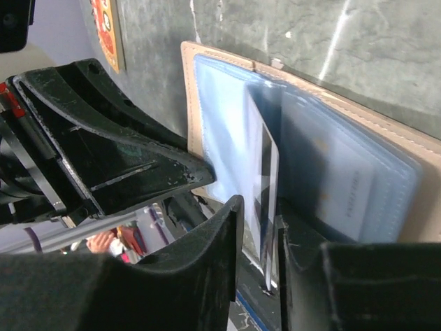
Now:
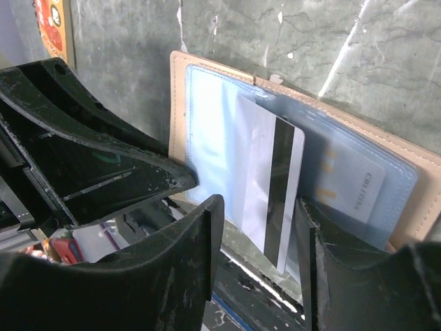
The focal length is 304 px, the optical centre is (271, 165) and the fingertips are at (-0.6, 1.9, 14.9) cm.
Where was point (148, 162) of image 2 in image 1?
[166, 155]
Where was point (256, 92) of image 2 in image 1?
[253, 80]
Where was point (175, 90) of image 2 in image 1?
[189, 83]
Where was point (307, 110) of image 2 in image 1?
[300, 97]
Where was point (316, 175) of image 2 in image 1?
[313, 173]
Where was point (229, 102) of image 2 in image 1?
[233, 92]
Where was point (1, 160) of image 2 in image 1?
[38, 152]
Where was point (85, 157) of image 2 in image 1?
[111, 150]
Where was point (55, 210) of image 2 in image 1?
[84, 199]
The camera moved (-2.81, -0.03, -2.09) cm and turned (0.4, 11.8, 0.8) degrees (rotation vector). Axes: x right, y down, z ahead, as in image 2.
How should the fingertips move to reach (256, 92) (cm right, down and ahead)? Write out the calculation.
Match in image 1: (253, 80)
Lens distortion: small
With the camera's turn undone = (253, 80) rotated by (-0.4, -11.8, -0.8) degrees = (187, 80)
Shift in x = 187 − 256 = -69 px
Pixels from centre = 187 − 271 = -84 px
Depth = (focal length × move right − pixels from centre × move ahead) ÷ shift = (304 × (-2.81) − (-84) × (-2.09)) ÷ (-69) = (-854.24 − 175.56) ÷ (-69) = -1029.8 ÷ (-69) = 14.9 cm
Right of the camera = (x − centre x) × depth ÷ focal length = (256 − 271) × 14.9 ÷ 304 = -0.7 cm
Down from the camera = (y − centre y) × depth ÷ focal length = (92 − 165) × 14.9 ÷ 304 = -3.6 cm
From the fingertips = (right, down, depth) − fingertips = (-0.7, -3.6, 14.9) − (-0.6, 1.9, 14.9) = (-0.1, -5.5, 0.0) cm
Is that point where the fingertips would close? no
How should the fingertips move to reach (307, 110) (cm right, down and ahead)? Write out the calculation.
Match in image 1: (300, 97)
Lens distortion: small
With the camera's turn undone = (300, 97) rotated by (-0.4, -11.8, -0.8) degrees = (236, 99)
Shift in x = 236 − 307 = -71 px
Pixels from centre = 236 − 271 = -35 px
Depth = (focal length × move right − pixels from centre × move ahead) ÷ shift = (304 × (-2.81) − (-35) × (-2.09)) ÷ (-71) = (-854.24 − 73.15) ÷ (-71) = -927.39 ÷ (-71) = 13.1 cm
Right of the camera = (x − centre x) × depth ÷ focal length = (307 − 271) × 13.1 ÷ 304 = 1.6 cm
Down from the camera = (y − centre y) × depth ÷ focal length = (110 − 165) × 13.1 ÷ 304 = -2.4 cm
From the fingertips = (right, down, depth) − fingertips = (1.6, -2.4, 13.1) − (-0.6, 1.9, 14.9) = (2.2, -4.3, -1.8) cm
Is that point where the fingertips would close? no
